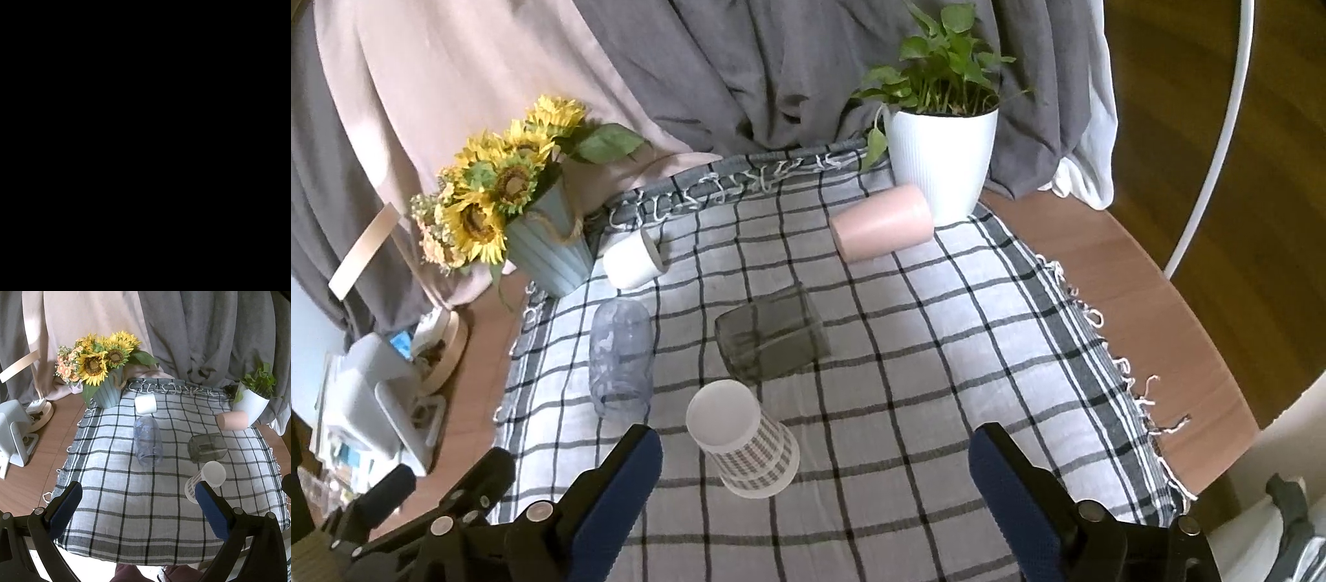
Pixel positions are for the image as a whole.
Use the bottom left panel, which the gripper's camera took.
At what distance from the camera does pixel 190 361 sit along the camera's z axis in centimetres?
47.7

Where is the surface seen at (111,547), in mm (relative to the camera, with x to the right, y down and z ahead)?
(-67, 226, 207)

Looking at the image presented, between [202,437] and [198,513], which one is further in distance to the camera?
[202,437]

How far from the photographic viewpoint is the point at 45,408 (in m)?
0.471

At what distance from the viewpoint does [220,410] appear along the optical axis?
1.677 ft

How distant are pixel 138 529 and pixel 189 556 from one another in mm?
129

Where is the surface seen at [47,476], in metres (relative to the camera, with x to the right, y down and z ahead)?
(-0.282, 0.112, 0.309)

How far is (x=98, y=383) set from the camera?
331 mm

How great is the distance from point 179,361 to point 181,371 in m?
0.053

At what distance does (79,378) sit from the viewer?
1.050 feet

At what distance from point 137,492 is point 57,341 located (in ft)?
1.973

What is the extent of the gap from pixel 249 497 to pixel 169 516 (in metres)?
0.236

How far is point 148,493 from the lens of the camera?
0.294m

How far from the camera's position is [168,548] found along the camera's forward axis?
210mm

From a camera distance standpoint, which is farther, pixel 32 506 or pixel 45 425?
pixel 45 425

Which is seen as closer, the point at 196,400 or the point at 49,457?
the point at 49,457

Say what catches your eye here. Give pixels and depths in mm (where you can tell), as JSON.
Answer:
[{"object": "white plant pot", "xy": [249, 403], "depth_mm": 381}, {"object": "checked paper cup", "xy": [213, 473], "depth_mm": 230}, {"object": "sunflower pot", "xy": [106, 389], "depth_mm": 430}, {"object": "clear bluish cup", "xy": [147, 440]}, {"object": "white cup", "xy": [145, 404], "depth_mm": 438}, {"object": "wooden table", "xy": [35, 469], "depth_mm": 317}]

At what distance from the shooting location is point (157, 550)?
0.680ft
